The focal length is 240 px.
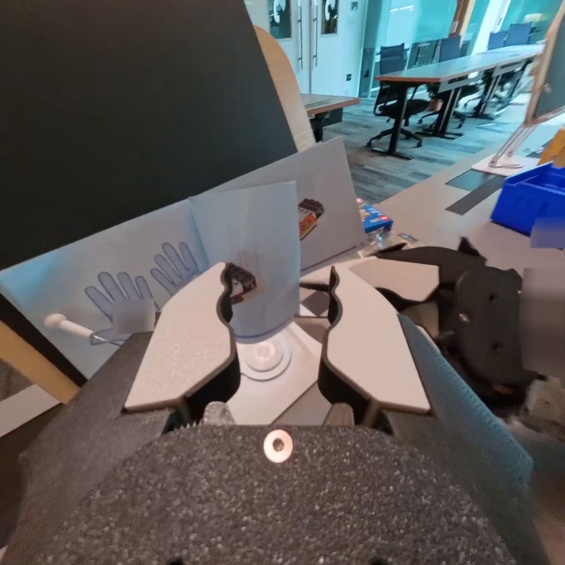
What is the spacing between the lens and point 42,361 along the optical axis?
15.0 cm

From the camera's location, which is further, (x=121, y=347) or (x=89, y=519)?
(x=121, y=347)

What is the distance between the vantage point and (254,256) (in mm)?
143

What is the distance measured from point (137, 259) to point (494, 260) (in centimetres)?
65.0

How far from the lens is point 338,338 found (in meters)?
0.08

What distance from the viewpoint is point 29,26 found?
0.14 metres

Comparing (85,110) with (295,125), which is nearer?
(85,110)

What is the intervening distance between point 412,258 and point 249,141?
0.18 m

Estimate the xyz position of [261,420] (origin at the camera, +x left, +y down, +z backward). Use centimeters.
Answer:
(2.8, 18.1, -31.1)

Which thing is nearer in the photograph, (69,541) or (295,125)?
(69,541)

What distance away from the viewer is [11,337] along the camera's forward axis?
0.14 m

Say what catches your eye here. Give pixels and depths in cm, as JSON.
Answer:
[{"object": "blue box", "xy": [376, 220], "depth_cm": 55.8}, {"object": "blue bin", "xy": [532, 202], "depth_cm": 52.4}, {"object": "light-blue instruction booklet", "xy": [91, 259], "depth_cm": 15.9}, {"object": "black panel", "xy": [122, 107], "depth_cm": 16.8}]

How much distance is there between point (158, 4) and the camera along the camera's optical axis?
17.1 centimetres

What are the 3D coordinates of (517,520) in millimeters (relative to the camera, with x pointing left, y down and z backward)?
(-43, 44, -43)

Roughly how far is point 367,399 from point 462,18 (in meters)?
5.88

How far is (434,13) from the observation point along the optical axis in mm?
4367

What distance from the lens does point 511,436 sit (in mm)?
278

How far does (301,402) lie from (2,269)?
317mm
